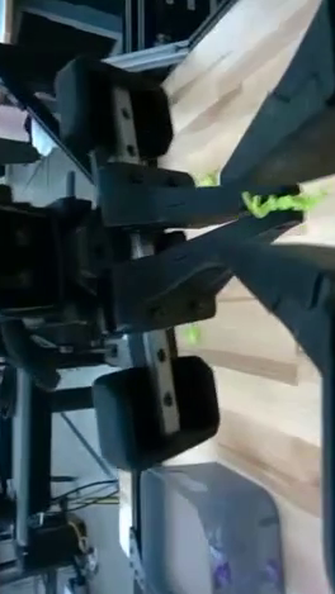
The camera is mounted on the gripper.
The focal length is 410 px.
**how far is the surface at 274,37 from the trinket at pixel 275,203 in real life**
32.4 centimeters

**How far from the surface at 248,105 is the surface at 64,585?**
474.4 centimeters

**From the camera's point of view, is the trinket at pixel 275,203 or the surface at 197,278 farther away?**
the surface at 197,278

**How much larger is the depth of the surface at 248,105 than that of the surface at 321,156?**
33.6 centimeters

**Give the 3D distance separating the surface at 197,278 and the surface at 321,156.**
10.3 centimeters

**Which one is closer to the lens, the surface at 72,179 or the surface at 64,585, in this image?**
the surface at 72,179

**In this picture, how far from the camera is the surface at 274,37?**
36.8 centimeters

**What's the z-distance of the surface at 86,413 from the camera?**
359.4 centimeters

